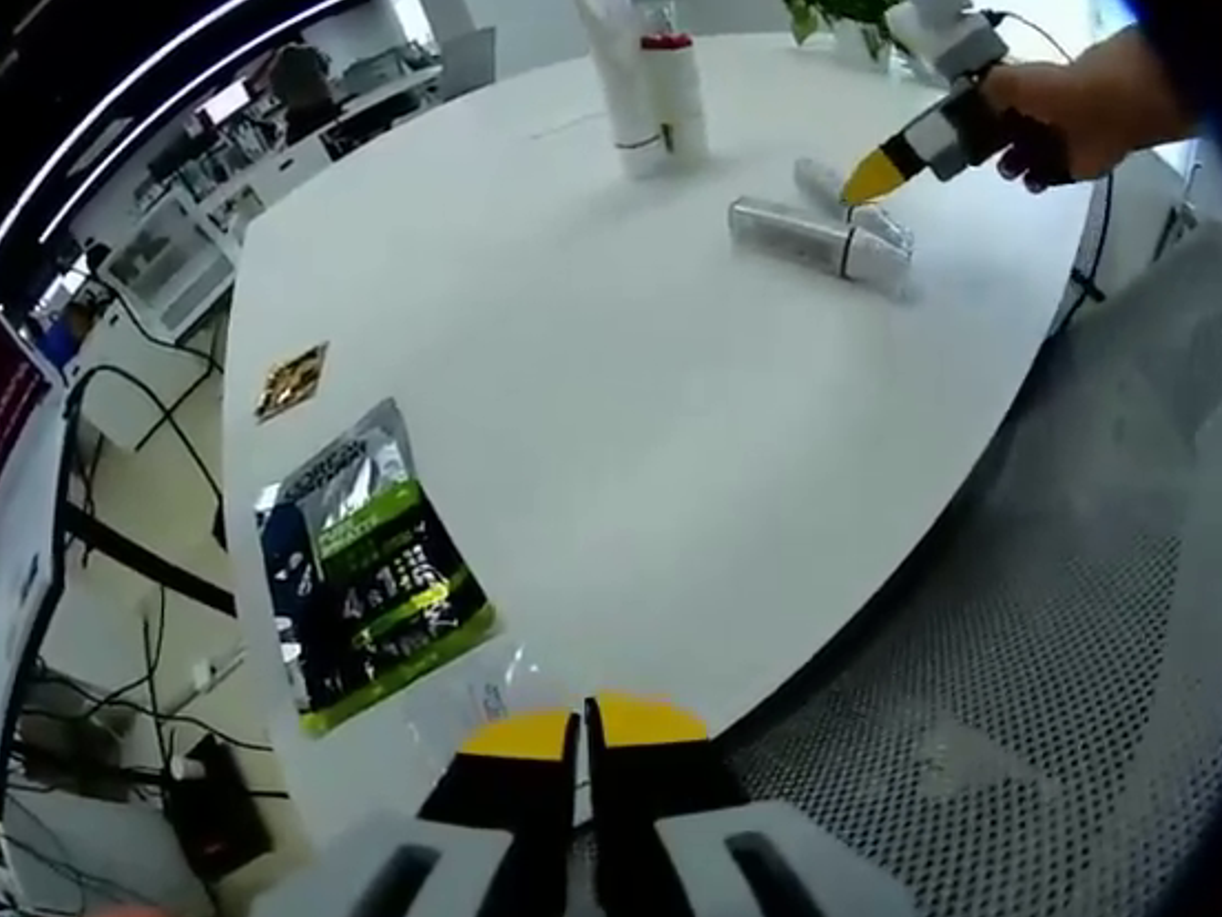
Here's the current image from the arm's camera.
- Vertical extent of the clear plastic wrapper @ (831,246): 30 mm.
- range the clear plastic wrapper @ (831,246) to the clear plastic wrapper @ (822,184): 86 mm.
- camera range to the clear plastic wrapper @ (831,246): 224 mm.
